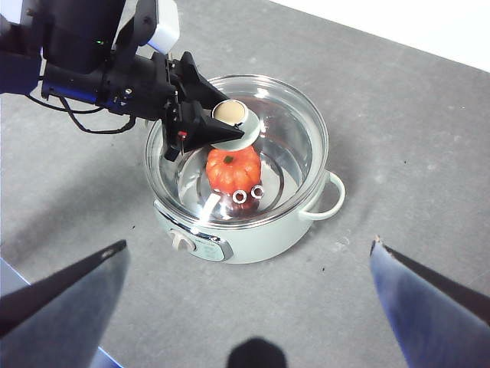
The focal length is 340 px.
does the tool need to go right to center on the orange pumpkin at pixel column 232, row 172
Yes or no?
no

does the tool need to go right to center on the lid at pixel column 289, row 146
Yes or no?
yes

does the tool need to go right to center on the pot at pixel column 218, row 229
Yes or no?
no

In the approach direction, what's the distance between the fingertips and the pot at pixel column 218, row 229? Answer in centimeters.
23 centimeters

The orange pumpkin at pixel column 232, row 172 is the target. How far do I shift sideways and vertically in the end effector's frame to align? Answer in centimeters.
2 centimeters to the left and 8 centimeters down

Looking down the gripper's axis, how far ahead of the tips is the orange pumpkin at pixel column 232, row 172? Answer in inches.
13 inches

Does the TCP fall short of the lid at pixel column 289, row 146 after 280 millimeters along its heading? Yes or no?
yes

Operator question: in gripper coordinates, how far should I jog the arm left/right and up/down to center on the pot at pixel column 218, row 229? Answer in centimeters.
4 centimeters to the left and 12 centimeters down

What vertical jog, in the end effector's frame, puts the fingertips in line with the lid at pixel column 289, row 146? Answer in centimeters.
7 centimeters down

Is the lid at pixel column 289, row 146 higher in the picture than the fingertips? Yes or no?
yes

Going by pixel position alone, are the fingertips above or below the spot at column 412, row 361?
above

